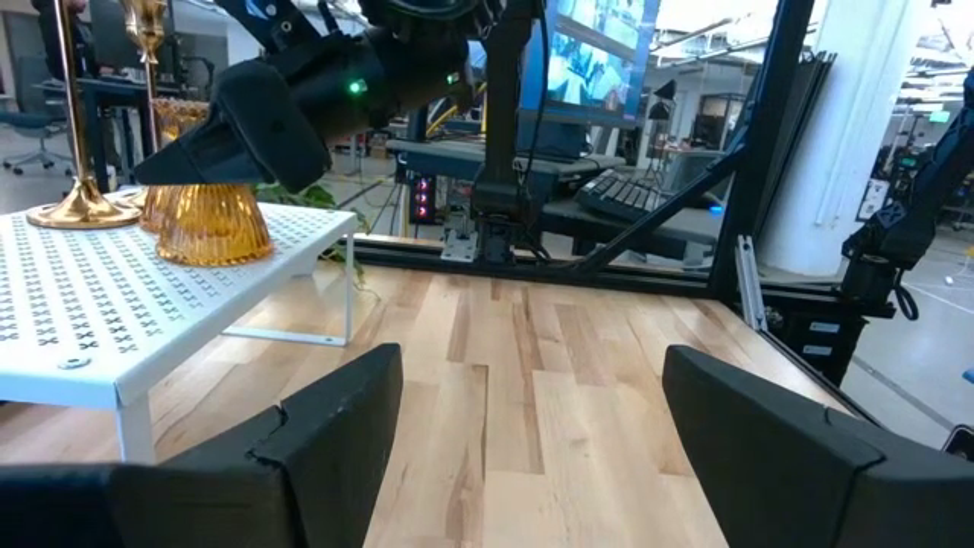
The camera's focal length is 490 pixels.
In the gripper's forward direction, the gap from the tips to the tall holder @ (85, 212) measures 28.2 centimeters.
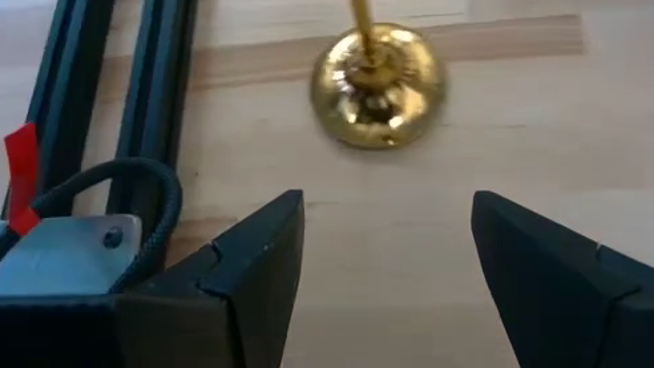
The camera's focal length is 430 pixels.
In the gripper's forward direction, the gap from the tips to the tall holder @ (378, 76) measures 9.9 centimeters.
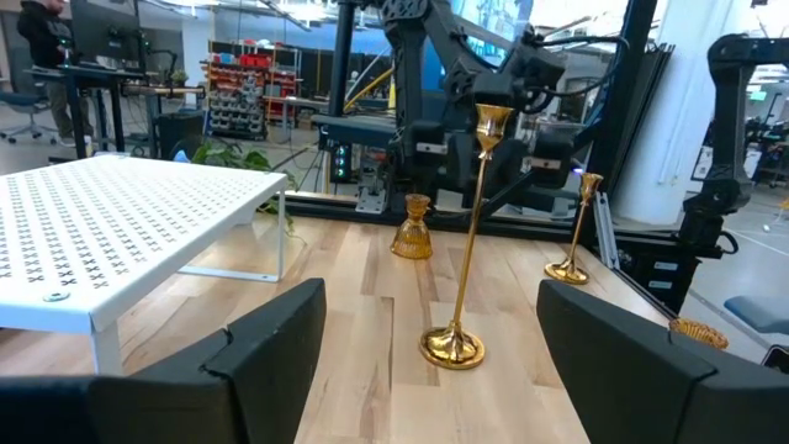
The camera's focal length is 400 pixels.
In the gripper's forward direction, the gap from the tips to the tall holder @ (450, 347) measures 25.3 centimeters.
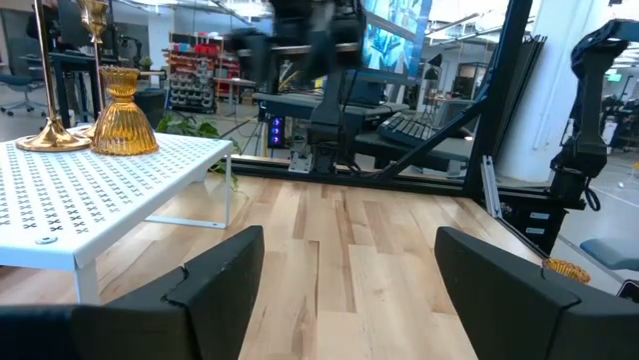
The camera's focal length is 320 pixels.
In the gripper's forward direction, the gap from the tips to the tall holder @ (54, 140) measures 28.2 centimeters.
